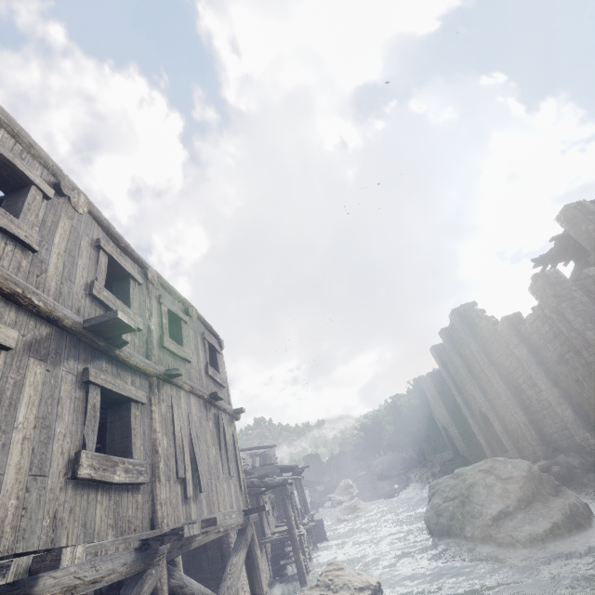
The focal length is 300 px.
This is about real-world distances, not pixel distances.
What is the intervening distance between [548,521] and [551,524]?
0.77ft

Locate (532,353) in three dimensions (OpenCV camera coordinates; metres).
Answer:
(15.12, 3.62, 19.16)

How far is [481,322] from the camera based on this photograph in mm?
24078

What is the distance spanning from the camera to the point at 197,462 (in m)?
6.15

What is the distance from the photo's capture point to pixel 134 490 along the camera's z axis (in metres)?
4.34

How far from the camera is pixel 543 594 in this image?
9.67 meters

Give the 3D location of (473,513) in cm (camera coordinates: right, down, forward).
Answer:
(853, 1046, 1440)

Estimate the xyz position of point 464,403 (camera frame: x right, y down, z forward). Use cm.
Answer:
(1745, 1103, 3111)

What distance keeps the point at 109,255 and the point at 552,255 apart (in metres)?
26.9

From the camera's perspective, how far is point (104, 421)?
6891mm

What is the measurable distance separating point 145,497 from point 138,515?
0.86ft

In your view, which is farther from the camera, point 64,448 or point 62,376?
point 62,376

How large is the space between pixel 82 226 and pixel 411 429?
59.1 metres

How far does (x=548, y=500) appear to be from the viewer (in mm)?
12477

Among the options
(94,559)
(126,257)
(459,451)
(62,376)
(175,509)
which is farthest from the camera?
(459,451)

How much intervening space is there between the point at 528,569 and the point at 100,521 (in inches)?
602

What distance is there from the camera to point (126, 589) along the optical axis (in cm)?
368

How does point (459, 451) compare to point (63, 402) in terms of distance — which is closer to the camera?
point (63, 402)

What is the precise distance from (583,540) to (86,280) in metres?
18.0

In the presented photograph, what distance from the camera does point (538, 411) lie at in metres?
20.7

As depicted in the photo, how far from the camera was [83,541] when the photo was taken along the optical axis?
3312mm

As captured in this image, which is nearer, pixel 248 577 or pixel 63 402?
pixel 63 402

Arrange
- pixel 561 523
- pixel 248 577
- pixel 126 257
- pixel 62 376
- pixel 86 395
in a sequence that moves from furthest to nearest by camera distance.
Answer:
pixel 561 523, pixel 248 577, pixel 126 257, pixel 86 395, pixel 62 376
